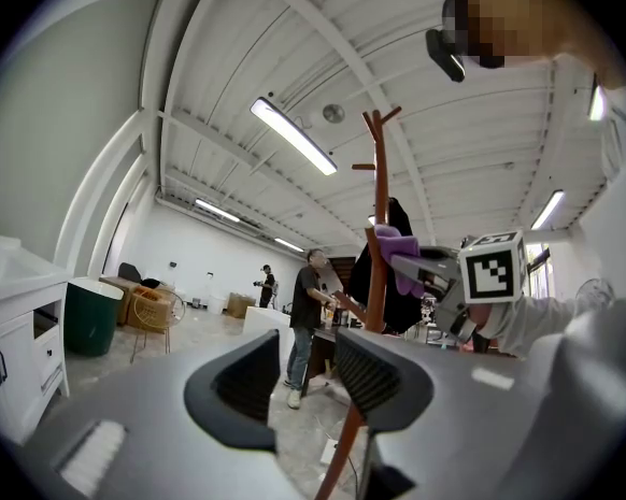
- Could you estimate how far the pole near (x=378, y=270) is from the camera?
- Approx. 0.30 m.
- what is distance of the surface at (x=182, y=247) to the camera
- Approx. 3.60 m.
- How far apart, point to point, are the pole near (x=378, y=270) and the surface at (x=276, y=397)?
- Approx. 1.71 m.
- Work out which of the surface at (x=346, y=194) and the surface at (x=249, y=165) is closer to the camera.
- The surface at (x=249, y=165).
